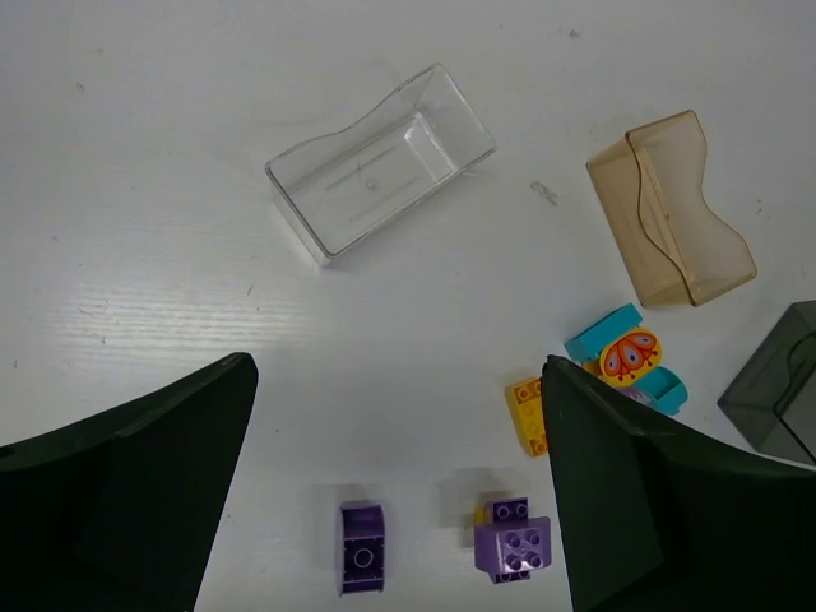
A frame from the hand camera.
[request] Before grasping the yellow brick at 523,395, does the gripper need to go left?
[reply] No
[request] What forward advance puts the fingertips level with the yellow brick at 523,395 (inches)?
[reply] 5.2 inches
